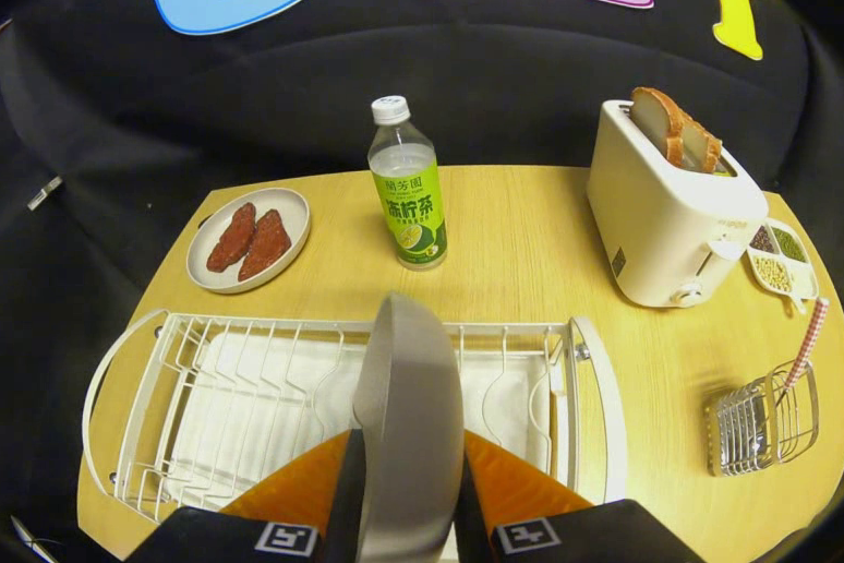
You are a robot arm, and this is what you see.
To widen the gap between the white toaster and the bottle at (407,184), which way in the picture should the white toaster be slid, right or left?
Right.

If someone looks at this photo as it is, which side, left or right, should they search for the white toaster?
Right.

